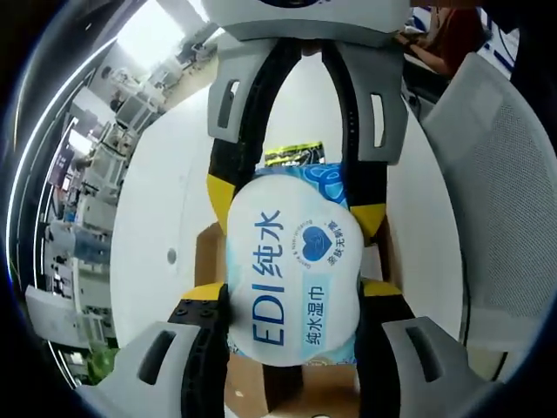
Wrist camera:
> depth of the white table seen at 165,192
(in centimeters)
I'd estimate 47.1 cm.
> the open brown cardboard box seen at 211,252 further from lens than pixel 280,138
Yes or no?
no
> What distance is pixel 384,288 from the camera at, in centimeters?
8.3 cm.
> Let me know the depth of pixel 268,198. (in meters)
Pixel 268,198 sits about 0.100 m away.
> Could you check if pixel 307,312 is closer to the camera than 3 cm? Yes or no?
no
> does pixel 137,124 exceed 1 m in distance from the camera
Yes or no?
yes
